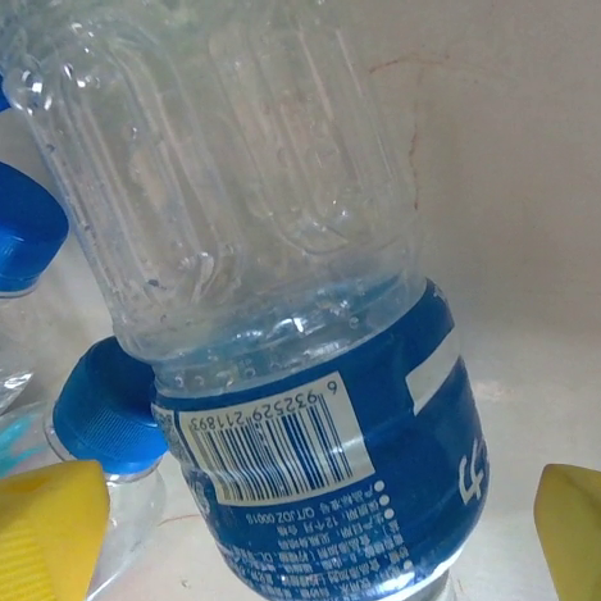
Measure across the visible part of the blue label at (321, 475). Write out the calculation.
True span ≈ 5.5 cm
Edge pixels: (207, 522), (475, 413)
Span in the image = sqrt((475 - 207)^2 + (522 - 413)^2) = 289 px
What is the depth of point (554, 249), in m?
0.122
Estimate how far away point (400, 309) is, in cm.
8.5
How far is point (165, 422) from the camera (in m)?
0.088
